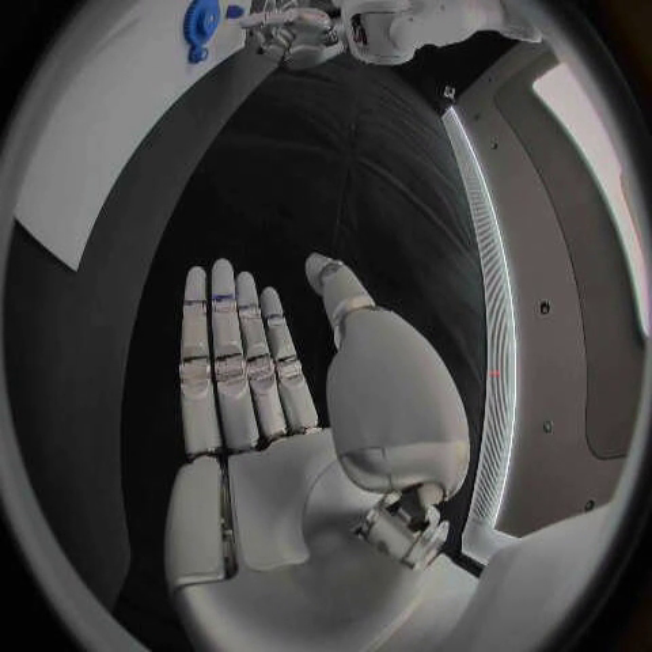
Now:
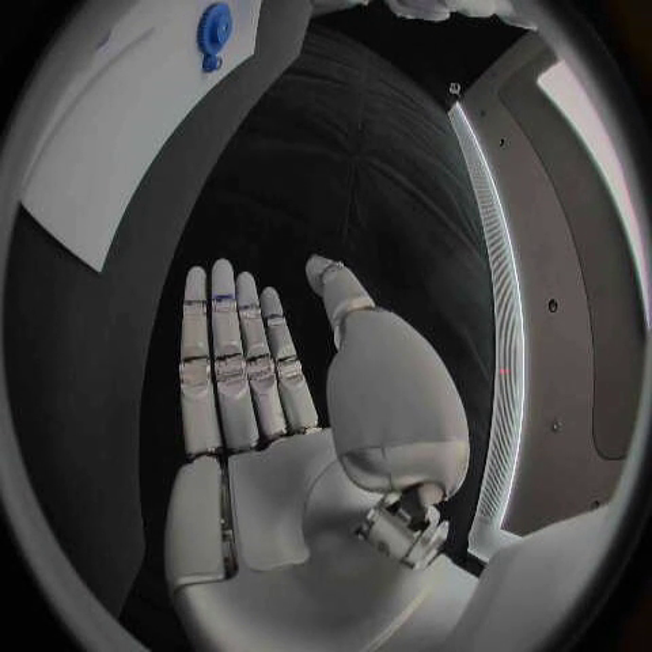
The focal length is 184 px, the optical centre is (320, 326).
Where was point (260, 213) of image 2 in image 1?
[249, 212]
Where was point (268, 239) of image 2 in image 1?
[257, 238]
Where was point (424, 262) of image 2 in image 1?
[416, 264]
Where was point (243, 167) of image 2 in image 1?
[234, 165]
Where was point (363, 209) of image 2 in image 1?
[355, 210]
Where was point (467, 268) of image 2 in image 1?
[460, 270]
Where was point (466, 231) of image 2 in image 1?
[459, 233]
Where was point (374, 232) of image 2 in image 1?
[366, 233]
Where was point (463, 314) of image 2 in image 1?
[456, 316]
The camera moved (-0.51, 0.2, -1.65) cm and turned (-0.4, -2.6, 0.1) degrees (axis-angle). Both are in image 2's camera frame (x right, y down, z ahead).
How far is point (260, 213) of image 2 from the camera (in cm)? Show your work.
Match in image 1: (249, 212)
Lens distortion: too large to triangulate
Estimated depth ≈ 56.2 cm
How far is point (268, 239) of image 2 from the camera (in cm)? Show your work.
Match in image 1: (257, 238)
Lens distortion: too large to triangulate
Estimated depth ≈ 56.3 cm
